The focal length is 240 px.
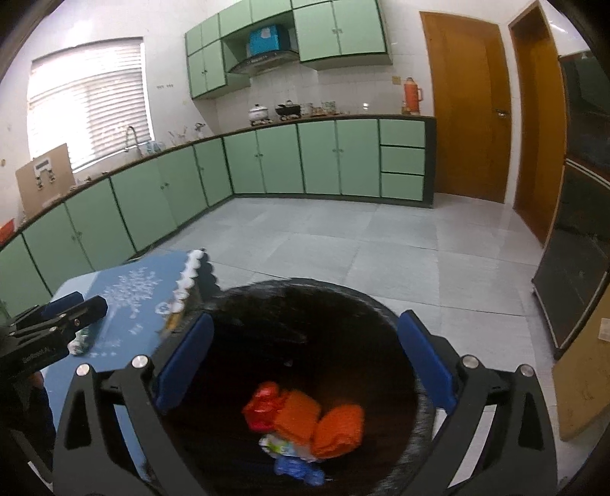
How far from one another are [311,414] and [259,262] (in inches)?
42.76

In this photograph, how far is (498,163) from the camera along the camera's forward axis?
1.609 metres

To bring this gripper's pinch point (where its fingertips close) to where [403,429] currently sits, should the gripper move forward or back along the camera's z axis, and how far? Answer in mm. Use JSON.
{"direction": "forward", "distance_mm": 28}

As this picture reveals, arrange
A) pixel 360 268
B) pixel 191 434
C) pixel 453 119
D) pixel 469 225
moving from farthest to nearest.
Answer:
pixel 453 119
pixel 469 225
pixel 360 268
pixel 191 434

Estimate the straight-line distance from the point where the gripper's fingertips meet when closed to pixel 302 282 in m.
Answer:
0.197

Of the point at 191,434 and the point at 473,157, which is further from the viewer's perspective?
the point at 473,157

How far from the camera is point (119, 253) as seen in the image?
1.397 metres

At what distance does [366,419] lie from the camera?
9.60 inches

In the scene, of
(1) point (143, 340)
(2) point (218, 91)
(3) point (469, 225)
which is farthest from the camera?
(2) point (218, 91)

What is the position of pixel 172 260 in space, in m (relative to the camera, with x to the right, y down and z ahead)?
(-0.306, 0.025, 0.471)

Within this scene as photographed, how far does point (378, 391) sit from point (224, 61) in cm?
286.3

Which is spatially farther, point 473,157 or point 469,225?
point 473,157

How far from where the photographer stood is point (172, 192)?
1.781 m

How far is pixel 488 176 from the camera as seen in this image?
5.657 ft

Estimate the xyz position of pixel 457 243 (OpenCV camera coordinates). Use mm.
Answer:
(948, -35, 1246)

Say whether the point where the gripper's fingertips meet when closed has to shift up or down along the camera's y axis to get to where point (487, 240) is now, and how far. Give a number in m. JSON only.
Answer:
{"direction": "up", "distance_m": 0.097}

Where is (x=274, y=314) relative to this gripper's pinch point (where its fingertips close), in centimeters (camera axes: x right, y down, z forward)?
(-4.6, 5.6, 19.5)

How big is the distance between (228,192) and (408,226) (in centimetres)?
189.9

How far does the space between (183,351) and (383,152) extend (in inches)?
74.71

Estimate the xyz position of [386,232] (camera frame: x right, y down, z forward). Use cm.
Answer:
(52.7, -11.4, 147.3)

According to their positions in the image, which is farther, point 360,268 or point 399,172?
point 399,172

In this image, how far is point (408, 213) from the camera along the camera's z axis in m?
1.682

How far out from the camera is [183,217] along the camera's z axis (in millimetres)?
1945

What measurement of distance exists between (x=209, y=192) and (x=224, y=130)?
1.128 meters

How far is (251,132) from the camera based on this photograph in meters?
2.046

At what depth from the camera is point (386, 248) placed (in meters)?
1.313

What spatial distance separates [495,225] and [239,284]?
6.127 ft
